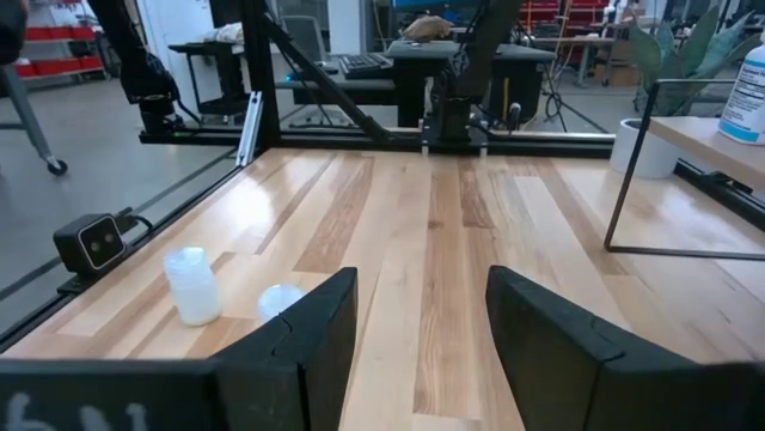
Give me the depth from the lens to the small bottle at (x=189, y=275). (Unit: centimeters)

about 30.5 cm

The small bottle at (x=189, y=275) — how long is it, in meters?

about 0.066 m

